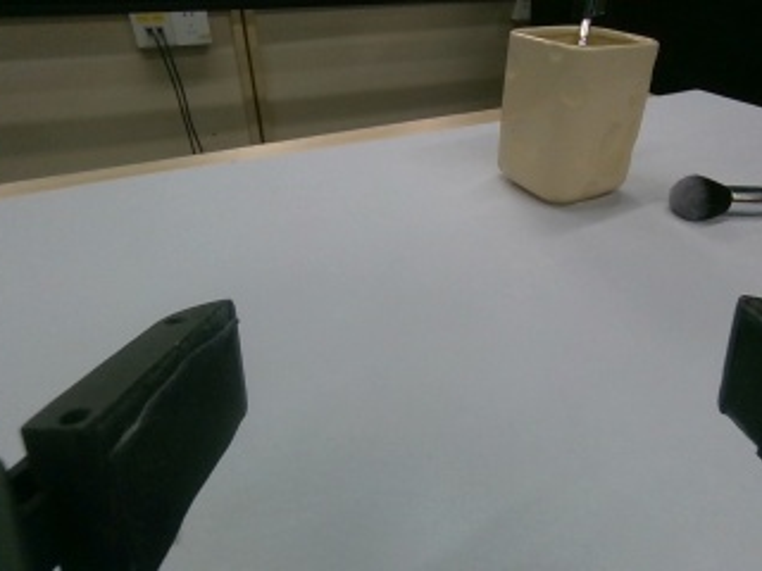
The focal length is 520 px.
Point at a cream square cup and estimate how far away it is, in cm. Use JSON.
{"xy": [577, 86], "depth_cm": 32.3}
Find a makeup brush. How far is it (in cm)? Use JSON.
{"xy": [703, 198], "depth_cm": 35.4}
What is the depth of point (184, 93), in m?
1.33
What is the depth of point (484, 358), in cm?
24.2
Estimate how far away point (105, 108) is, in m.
1.25
